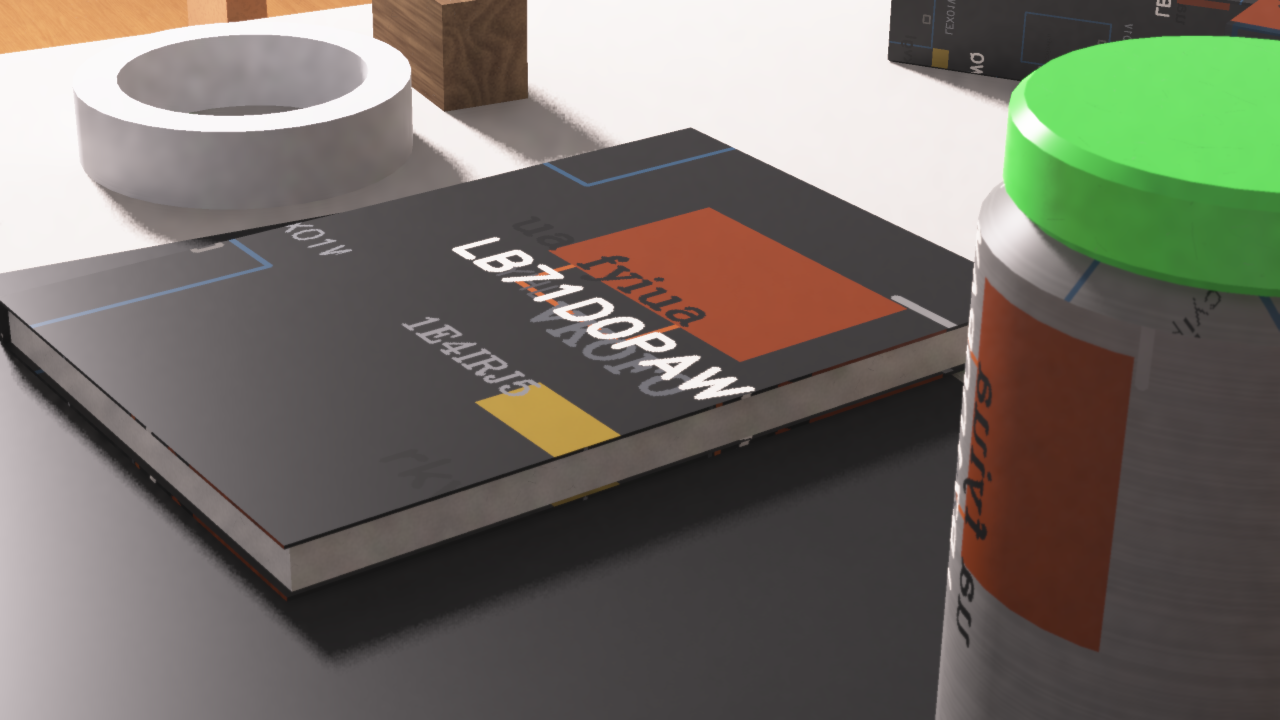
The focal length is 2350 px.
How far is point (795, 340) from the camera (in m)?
0.574
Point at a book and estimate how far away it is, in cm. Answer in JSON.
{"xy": [490, 348], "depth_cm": 56.7}
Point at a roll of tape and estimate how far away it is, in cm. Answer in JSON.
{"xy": [251, 145], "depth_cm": 67.5}
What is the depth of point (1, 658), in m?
0.467
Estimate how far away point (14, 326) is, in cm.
59.0
